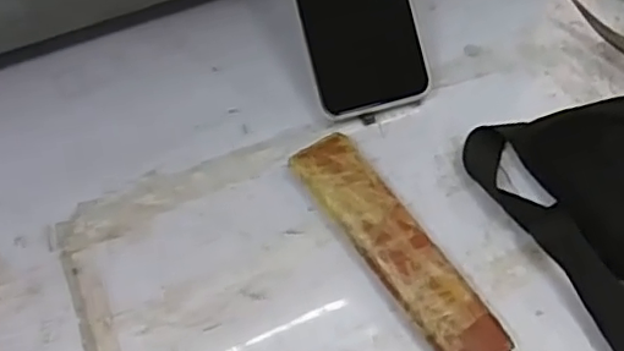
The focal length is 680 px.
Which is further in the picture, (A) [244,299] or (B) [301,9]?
(B) [301,9]

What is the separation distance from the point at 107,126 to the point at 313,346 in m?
0.19

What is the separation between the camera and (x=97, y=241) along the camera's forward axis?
1.316 ft

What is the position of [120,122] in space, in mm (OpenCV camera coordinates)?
(-123, -35, 443)

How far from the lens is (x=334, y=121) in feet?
1.43

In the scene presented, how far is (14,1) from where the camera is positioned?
41.2cm

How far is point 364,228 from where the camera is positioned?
382 millimetres

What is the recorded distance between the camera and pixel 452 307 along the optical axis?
0.36 m

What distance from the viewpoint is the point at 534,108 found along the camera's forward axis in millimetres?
441

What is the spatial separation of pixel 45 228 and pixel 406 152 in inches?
8.64

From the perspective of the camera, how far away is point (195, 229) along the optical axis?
1.325ft

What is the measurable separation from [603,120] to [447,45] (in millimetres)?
133

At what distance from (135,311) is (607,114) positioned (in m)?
0.28

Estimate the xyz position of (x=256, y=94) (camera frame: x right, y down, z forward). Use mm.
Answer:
(-36, -54, 450)

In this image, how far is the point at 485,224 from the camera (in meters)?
0.40

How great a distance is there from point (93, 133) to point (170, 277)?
0.11 meters

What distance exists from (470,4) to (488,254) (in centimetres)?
19.5

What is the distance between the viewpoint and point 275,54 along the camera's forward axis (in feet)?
1.52

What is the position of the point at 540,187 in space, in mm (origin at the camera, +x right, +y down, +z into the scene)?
(136, 6, 405)

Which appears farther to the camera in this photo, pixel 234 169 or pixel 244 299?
pixel 234 169
